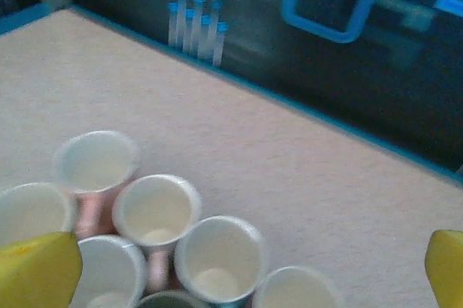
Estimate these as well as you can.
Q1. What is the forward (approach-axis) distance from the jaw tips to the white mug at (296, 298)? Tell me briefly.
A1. Estimated 0.156 meters.

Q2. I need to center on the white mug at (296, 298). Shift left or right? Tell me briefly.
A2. Easy: right.

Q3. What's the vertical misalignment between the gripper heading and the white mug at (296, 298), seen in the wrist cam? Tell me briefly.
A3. Should be 0.230 meters down.

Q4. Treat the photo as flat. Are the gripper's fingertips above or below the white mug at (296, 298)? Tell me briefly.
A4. The gripper's fingertips appear above the white mug at (296, 298) in the photo.

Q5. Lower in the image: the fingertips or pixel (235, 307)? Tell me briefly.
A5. In the image, pixel (235, 307) appears lower than the fingertips.

